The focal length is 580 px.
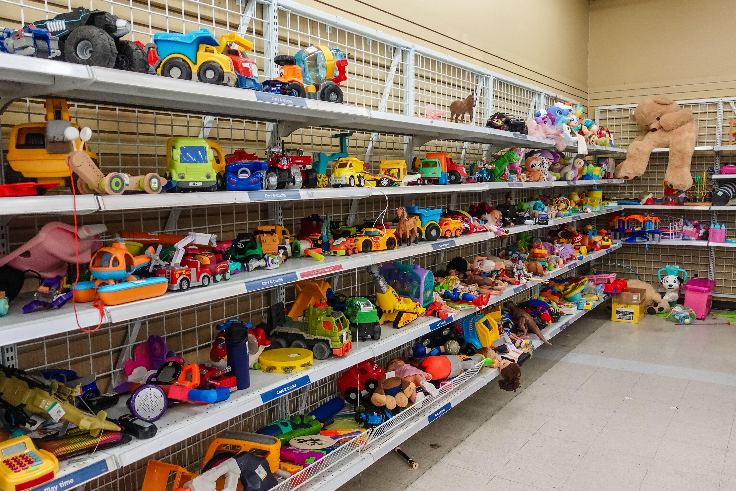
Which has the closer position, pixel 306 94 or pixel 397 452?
pixel 306 94

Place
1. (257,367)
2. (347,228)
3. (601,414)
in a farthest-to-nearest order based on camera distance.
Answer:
1. (601,414)
2. (347,228)
3. (257,367)

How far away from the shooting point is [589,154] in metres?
7.43

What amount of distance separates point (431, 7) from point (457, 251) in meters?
2.03

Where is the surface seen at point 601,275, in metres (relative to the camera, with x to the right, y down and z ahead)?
(2.73, 0.36, 6.84)

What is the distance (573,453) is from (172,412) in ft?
8.18

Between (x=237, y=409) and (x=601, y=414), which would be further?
(x=601, y=414)

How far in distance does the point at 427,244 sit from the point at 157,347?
175 centimetres

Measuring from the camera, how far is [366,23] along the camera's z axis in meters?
3.91

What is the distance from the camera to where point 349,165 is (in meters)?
3.01

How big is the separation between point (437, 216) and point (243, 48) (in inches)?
69.8

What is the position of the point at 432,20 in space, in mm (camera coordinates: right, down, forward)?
(512, -1780, 4635)

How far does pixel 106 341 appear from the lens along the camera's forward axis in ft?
8.12

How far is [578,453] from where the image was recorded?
3531 mm

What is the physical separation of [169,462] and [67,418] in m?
0.98

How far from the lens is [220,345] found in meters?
2.64

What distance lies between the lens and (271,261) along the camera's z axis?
2.59 m

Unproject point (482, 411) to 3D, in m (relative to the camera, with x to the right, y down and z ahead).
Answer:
(0.83, 1.20, 4.19)

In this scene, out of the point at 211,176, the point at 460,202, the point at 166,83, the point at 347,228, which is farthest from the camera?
the point at 460,202

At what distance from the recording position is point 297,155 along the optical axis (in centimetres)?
288

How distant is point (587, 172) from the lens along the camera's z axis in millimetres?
6412

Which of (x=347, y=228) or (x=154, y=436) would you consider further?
(x=347, y=228)

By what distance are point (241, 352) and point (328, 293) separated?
0.90 m
